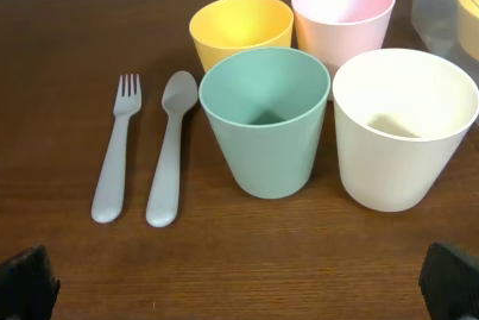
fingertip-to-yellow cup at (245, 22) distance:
0.255 meters
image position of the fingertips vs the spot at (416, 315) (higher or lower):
Higher
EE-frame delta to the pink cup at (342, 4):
0.084 meters to the right, then 0.024 meters up, then 0.264 meters forward
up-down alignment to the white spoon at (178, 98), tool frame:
0.058 meters down
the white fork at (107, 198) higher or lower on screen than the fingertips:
Higher
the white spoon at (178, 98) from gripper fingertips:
0.270 meters
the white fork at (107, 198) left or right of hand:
Left
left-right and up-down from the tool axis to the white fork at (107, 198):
0.099 meters to the left, then 0.099 meters down
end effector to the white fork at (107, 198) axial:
0.162 meters
